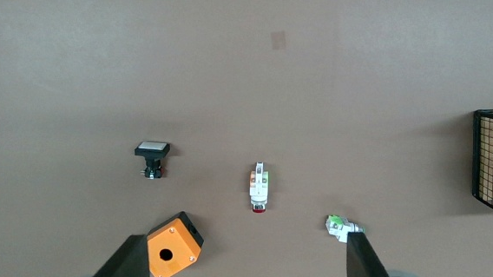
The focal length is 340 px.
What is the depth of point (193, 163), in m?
0.587
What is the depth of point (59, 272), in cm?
61.5
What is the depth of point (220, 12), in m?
0.551
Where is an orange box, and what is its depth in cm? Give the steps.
Position in the image: (174, 242)
Edge pixels: (159, 226), (184, 267)
Size in the image = √((184 - 159)² + (267 - 226)²) = 48 px
Actual size ≈ 7.8 cm
Distance from the camera = focal length × actual size / size in the image = 340 × 7.8 / 48 = 55.2 cm
